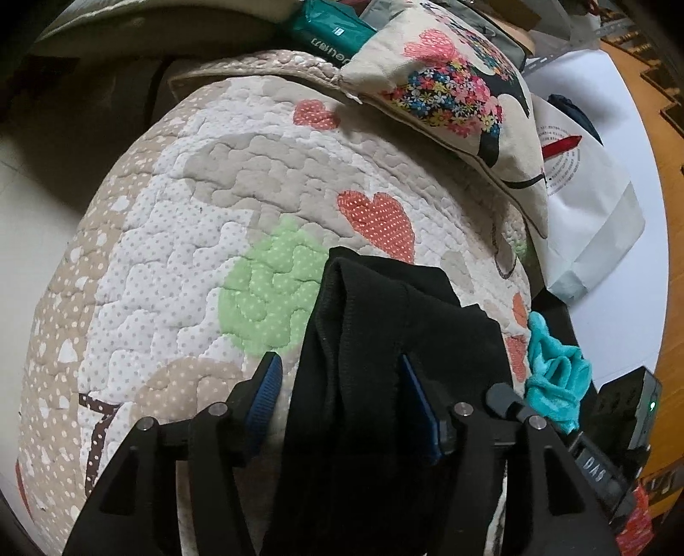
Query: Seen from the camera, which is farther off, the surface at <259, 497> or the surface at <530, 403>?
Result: The surface at <530, 403>.
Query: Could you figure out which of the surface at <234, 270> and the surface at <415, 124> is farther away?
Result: The surface at <415, 124>.
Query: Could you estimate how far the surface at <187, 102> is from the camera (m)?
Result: About 0.16m.
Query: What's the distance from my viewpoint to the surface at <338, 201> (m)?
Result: About 0.20m.
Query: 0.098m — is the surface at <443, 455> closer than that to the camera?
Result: Yes.
